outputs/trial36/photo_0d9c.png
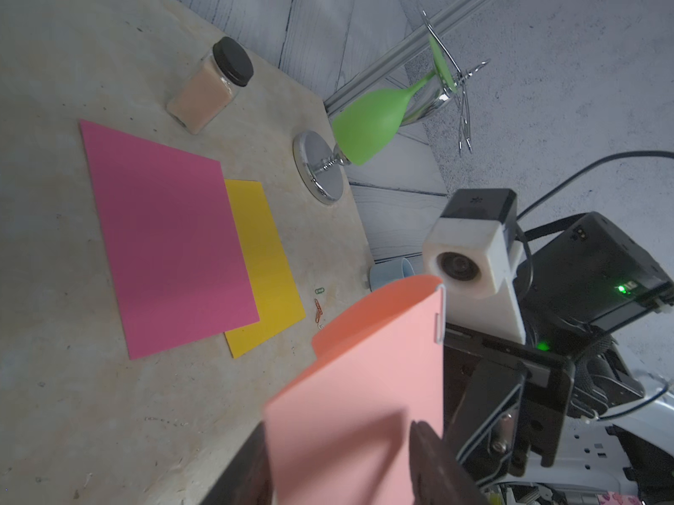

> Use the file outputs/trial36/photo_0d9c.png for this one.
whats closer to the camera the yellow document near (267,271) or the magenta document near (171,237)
the magenta document
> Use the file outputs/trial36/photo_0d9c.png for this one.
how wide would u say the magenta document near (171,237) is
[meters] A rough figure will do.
0.14 meters
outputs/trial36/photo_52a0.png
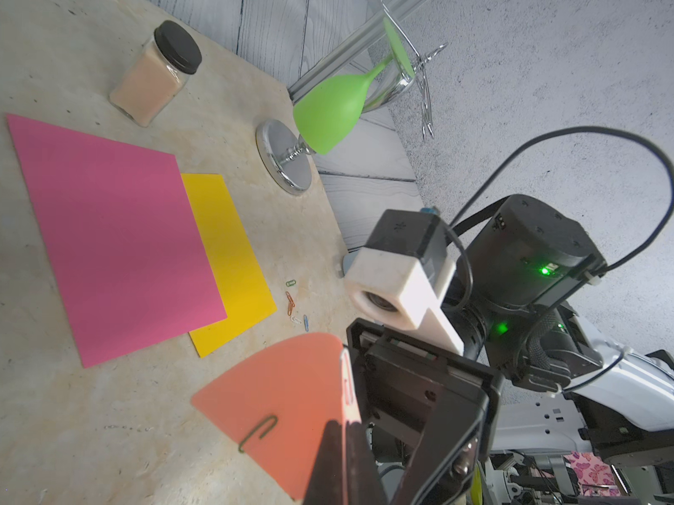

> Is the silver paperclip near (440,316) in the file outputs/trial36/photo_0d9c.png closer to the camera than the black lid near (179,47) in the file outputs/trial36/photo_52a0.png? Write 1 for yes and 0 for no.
1
